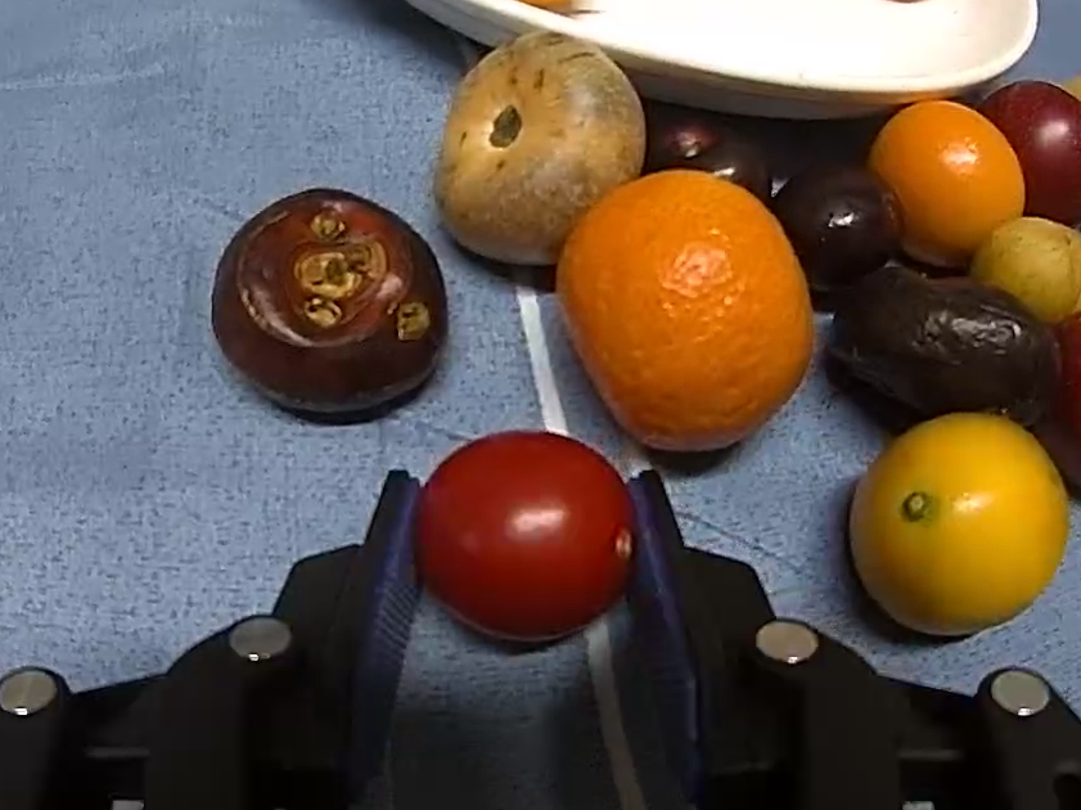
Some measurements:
Is the red cherry tomato at (526,552) too wide to fit between gripper fingers opened all the way to 60 mm?
A: Yes
B: No
B
The red cherry tomato at (526,552): which way does the yellow citrus have to move to get there, right or left?
A: right
B: left
B
Someone wants to drag the white oval plate at (778,40) to the red cherry tomato at (526,552). Do they drag it right or left in the picture?
A: right
B: left
B
Left or right: which way does the dark mangosteen travel to reach the white oval plate at (778,40) in this shot?
A: left
B: right
B
